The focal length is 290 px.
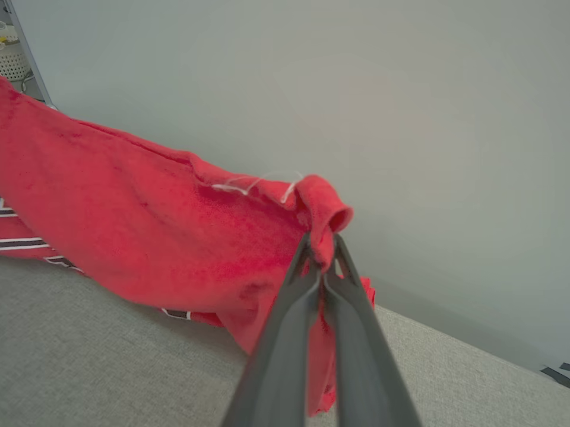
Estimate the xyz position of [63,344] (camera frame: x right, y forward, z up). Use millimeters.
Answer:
(-158, 215, -94)

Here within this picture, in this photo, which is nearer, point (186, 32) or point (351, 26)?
point (351, 26)

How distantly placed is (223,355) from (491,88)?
1.102 feet

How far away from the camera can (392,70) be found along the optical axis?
28.8cm

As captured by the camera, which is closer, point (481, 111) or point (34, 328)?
point (34, 328)

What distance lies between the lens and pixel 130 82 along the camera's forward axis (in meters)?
0.471

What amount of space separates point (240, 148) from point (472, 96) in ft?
1.020

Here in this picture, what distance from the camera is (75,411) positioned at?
187 mm

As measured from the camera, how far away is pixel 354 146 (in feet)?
1.184

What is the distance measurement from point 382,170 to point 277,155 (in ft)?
0.499

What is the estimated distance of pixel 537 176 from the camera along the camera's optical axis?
0.282m

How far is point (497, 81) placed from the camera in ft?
0.823

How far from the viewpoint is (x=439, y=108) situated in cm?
28.8

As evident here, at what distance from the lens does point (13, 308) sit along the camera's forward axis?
22.8 cm

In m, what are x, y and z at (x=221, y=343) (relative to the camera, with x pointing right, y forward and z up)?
(-0.050, 0.235, -0.104)

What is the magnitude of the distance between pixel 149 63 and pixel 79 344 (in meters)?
0.379

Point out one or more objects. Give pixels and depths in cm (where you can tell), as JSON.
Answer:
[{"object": "grey cloth-covered bench", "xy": [50, 356], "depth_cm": 20.8}, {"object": "shirt", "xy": [139, 231]}]

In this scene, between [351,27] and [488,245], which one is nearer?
[351,27]
